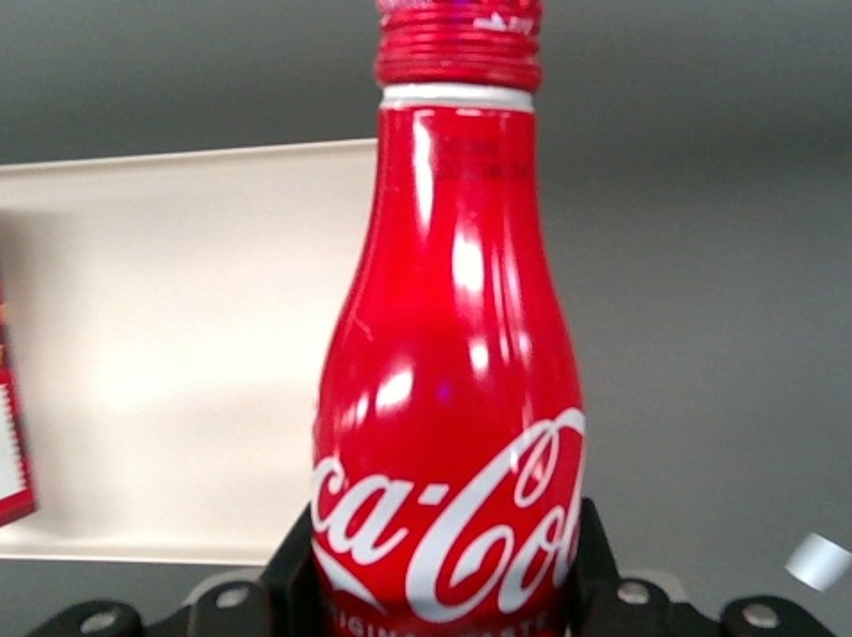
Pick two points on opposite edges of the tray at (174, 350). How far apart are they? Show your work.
Real size ≈ 26.9 cm
Edges: (142, 157), (171, 563)
Apparent size = sqrt((171 - 142)^2 + (563 - 157)^2) = 407 px
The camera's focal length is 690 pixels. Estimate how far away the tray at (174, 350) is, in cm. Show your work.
Depth = focal length * real size / apparent size = 690 * 26.9 / 407 = 45.6 cm
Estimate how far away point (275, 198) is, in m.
0.435
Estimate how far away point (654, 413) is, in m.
0.408
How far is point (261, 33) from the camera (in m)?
0.432
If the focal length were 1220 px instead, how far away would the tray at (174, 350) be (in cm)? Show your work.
Depth = focal length * real size / apparent size = 1220 * 26.9 / 407 = 80.6 cm
